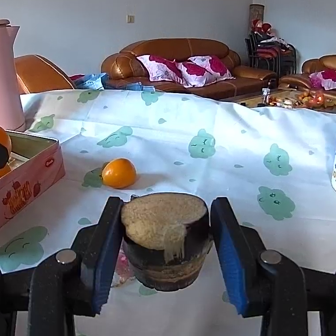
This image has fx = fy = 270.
(1) I'm wondering whether the loose orange near (119, 173) is less wide than 70mm.
(A) No (B) Yes
Solution: B
(2) How far does the tin near (3, 206) lie from the point of view of this shot?
(A) 141mm (B) 242mm
Solution: B
(3) Distance of the loose orange near (119, 173) from the lens?
(A) 539mm (B) 313mm
Solution: B
